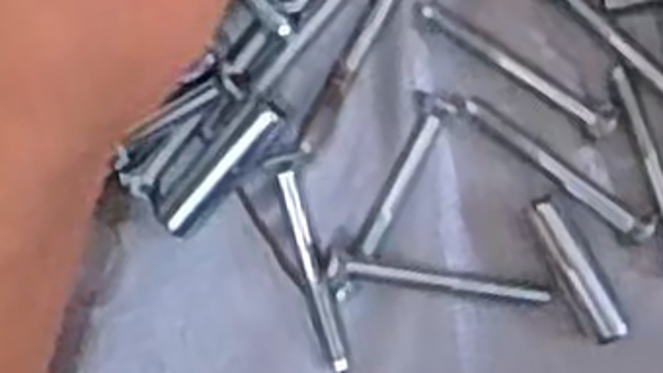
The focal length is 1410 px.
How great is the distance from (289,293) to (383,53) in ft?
0.210

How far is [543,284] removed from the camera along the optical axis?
1.152 ft

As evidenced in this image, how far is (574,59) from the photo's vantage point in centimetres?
35.2

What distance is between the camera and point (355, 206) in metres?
0.354

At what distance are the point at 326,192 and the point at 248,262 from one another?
26mm

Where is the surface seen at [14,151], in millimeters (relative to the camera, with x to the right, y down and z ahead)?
(-57, -6, 264)

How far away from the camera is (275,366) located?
355mm

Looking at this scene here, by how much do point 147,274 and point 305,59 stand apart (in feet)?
0.215

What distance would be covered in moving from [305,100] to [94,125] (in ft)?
0.296

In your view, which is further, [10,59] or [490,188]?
[490,188]

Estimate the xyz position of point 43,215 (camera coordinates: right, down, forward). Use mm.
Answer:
(-54, 6, 279)

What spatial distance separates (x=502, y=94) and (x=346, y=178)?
1.75 inches

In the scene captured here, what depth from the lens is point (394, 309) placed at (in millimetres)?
354

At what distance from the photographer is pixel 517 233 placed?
1.157 ft

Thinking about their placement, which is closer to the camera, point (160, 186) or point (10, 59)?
point (10, 59)

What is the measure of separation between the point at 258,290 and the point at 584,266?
0.266 ft

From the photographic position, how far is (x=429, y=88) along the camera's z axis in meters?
0.352

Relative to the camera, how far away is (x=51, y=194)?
0.278m

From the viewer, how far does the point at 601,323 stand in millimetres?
346

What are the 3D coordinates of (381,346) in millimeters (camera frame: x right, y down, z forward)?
(12, 40, 355)

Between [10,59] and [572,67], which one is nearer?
[10,59]
